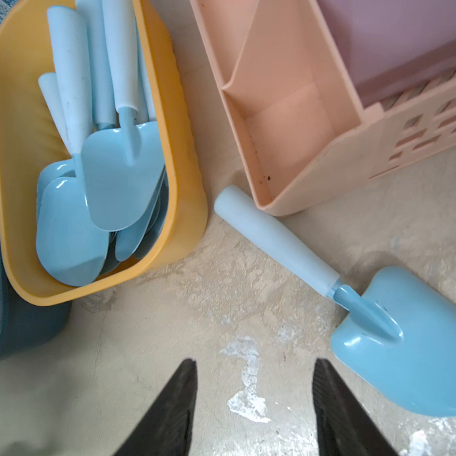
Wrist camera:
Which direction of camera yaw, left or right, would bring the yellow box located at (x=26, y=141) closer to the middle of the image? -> Left.
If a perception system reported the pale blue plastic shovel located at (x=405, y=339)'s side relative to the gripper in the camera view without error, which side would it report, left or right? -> Right.
